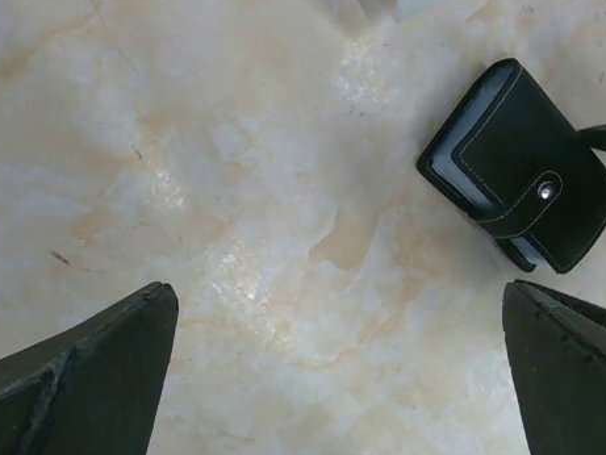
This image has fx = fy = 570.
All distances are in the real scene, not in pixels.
The distance of the point at (572, 254) from the point at (216, 232) is about 19cm.
Along the camera's viewing axis, the point at (216, 232) is 27cm out.
The nearer to the camera, of the point at (72, 228) and the point at (572, 254), is the point at (72, 228).
